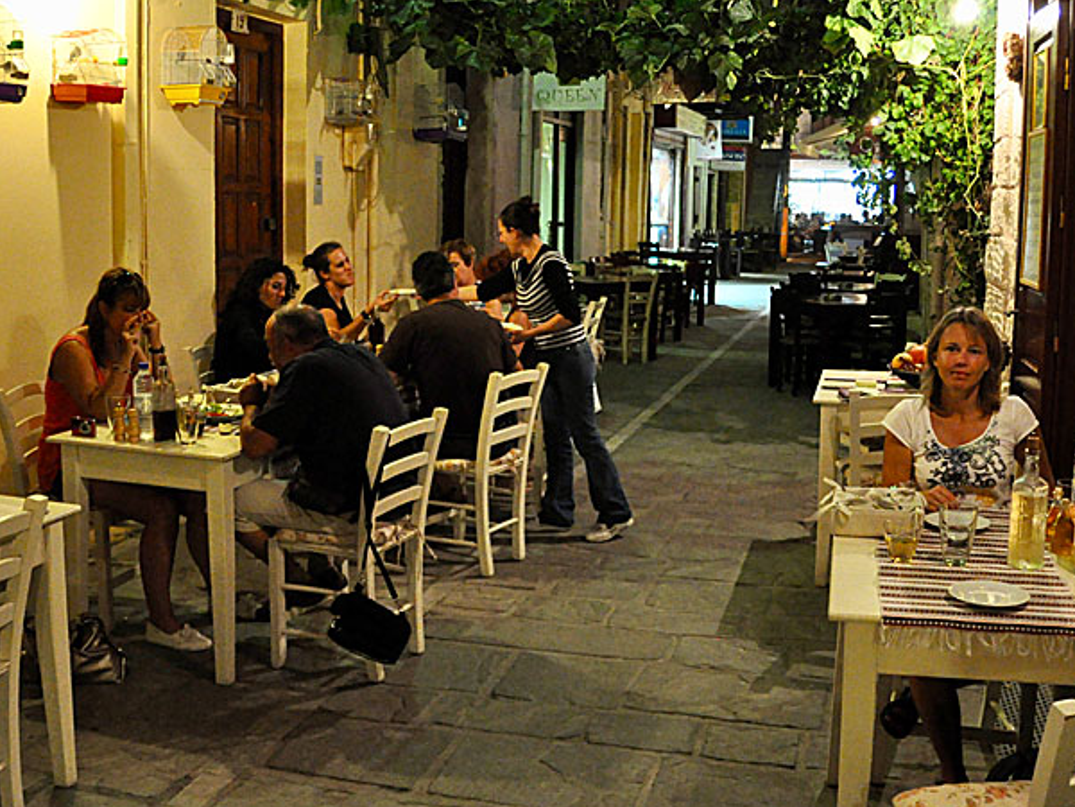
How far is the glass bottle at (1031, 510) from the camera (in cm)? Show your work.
Edge pixels: (1033, 435), (1024, 570)
Actual size ≈ 35.6 cm
Apparent size = sqrt((1033 - 1024)^2 + (570 - 435)^2) = 135 px
Focal length ≈ 1210 px
Depth = focal length * actual size / apparent size = 1210 * 35.6 / 135 = 319.1 cm
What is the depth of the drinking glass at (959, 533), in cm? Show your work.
Edge pixels: (958, 502), (963, 566)
Actual size ≈ 16.9 cm
Apparent size = sqrt((963 - 958)^2 + (566 - 502)^2) = 64 px
Depth = focal length * actual size / apparent size = 1210 * 16.9 / 64 = 319.5 cm
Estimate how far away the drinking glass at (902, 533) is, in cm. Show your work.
Edge pixels: (903, 511), (903, 562)
Actual size ≈ 13.6 cm
Apparent size = 562 - 511 = 51 px
Depth = focal length * actual size / apparent size = 1210 * 13.6 / 51 = 322.7 cm
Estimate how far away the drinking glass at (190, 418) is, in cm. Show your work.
Edge pixels: (190, 393), (192, 442)
Actual size ≈ 19.6 cm
Apparent size = sqrt((192 - 190)^2 + (442 - 393)^2) = 49 px
Depth = focal length * actual size / apparent size = 1210 * 19.6 / 49 = 484.0 cm
